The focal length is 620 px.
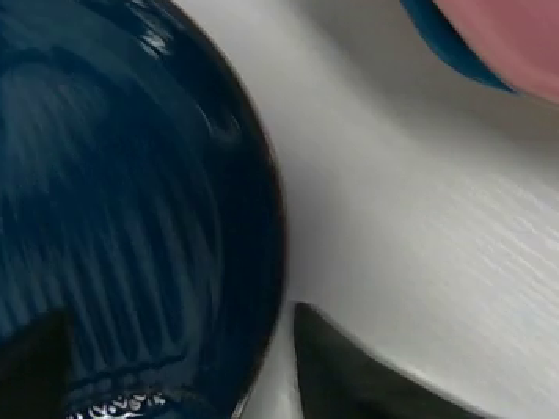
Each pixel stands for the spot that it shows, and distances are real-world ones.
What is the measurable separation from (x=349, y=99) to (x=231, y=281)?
0.06 metres

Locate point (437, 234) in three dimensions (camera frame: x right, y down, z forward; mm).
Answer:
(40, 7, 165)

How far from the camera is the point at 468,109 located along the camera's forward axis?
0.524ft

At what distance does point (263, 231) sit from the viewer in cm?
16.7

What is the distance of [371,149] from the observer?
0.17 meters

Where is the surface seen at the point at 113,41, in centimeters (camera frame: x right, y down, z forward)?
(-4.3, -4.4, 16.1)

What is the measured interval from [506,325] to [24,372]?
0.12m

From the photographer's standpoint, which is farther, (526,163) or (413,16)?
(526,163)

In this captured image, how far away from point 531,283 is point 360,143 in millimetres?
55

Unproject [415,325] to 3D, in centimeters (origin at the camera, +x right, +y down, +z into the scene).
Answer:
(3.6, 3.1, 16.9)

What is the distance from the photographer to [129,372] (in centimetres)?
17.2

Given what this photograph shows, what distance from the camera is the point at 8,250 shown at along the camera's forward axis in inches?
6.95

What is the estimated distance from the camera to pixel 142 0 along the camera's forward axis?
0.16m

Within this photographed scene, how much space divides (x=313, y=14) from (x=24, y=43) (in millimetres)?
79

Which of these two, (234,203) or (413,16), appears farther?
(234,203)

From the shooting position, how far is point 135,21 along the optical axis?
0.523ft

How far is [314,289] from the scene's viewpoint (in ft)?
0.58

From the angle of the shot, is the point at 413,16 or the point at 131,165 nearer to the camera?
the point at 413,16

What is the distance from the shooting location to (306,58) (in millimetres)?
170

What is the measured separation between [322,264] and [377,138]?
0.121ft

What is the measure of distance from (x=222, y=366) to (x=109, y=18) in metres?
0.10
